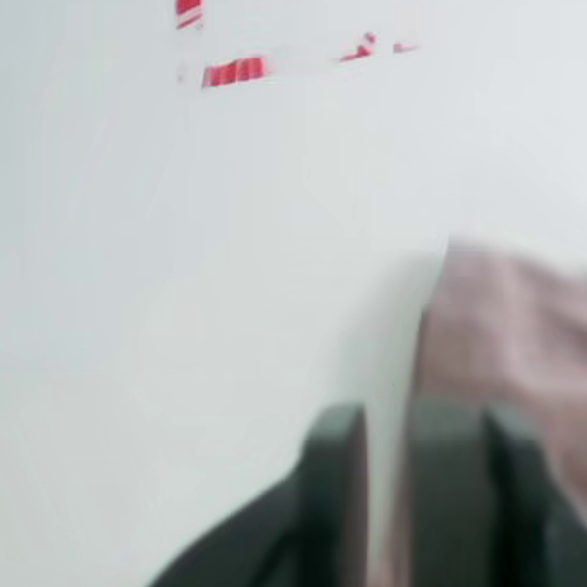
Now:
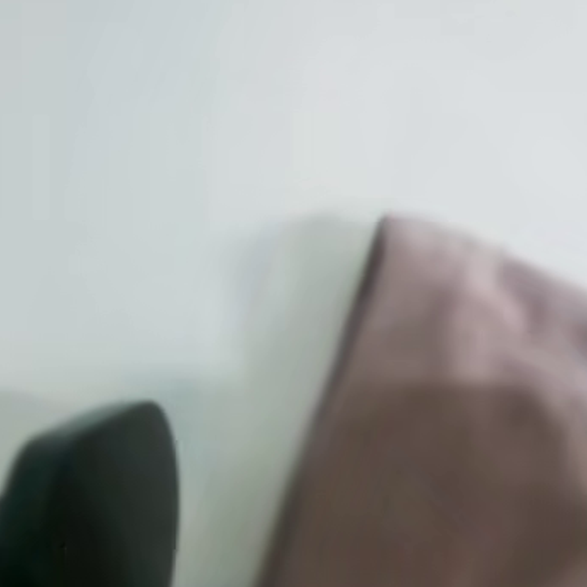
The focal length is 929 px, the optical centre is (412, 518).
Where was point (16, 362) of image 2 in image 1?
[315, 307]
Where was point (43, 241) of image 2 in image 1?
[322, 251]
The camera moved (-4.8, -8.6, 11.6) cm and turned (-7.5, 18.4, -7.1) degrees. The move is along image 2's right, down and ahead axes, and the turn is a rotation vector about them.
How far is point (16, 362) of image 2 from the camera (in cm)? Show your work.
Match in image 1: (315, 307)
Lens distortion: small
With the camera's turn undone = (315, 307) rotated by (7.5, -18.4, 7.1) degrees = (20, 116)
Shift in y = 116 - 362 = -246 px
Pixels from centre = 116 - 518 = -402 px
Depth = (focal length × move down - pixels from centre × move ahead) / shift = (929 × (-8.6) - (-402) × 11.6) / (-246) = (-7989.4 - (-4663.2)) / (-246) = -3326.2 / (-246) = 13.5 cm
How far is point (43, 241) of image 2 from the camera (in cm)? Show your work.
Match in image 1: (322, 251)
Lens distortion: small
With the camera's turn undone = (322, 251) rotated by (7.5, -18.4, 7.1) degrees = (35, 52)
Shift in y = 52 - 241 = -189 px
Pixels from centre = 52 - 518 = -466 px
Depth = (focal length × move down - pixels from centre × move ahead) / shift = (929 × (-8.6) - (-466) × 11.6) / (-189) = (-7989.4 - (-5405.6)) / (-189) = -2583.8 / (-189) = 13.7 cm
